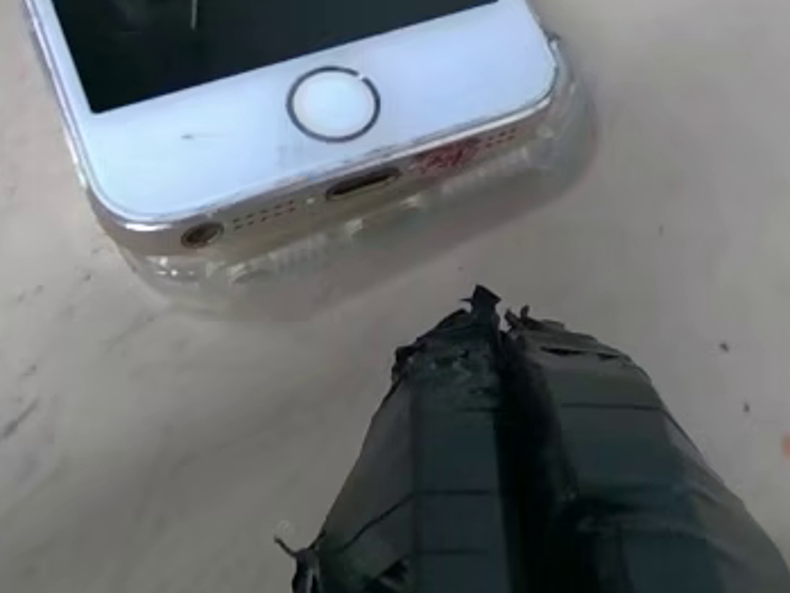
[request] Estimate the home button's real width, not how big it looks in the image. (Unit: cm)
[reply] 1.1
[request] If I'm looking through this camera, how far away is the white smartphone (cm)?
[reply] 11.4
